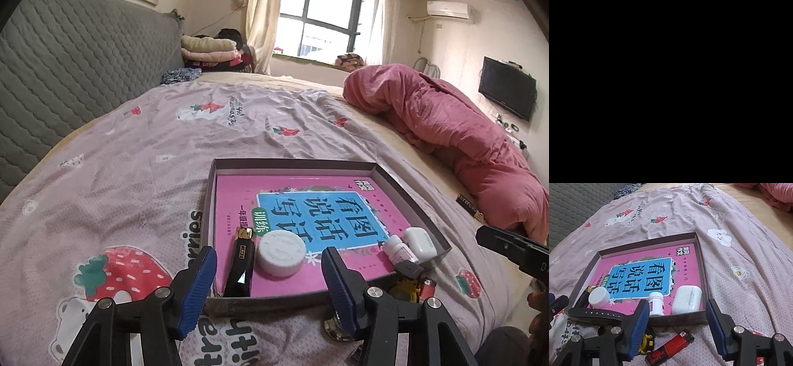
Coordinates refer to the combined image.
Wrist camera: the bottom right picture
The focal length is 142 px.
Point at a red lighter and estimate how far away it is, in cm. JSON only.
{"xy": [671, 347], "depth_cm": 18.5}
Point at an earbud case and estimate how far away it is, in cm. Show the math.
Pixel: (687, 299)
Edges: (673, 299), (701, 300)
Apparent size = sqrt((701 - 673)**2 + (300 - 299)**2) = 28 px
True size ~ 4.4 cm
Depth = focal length * true size / apparent size = 142 * 4.4 / 28 = 22.3 cm
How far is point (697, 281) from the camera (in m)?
0.266
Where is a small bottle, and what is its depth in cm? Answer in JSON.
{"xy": [656, 304], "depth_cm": 21.3}
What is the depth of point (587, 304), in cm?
26.4
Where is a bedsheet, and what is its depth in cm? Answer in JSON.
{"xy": [749, 266], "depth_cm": 28.3}
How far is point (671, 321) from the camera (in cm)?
20.0
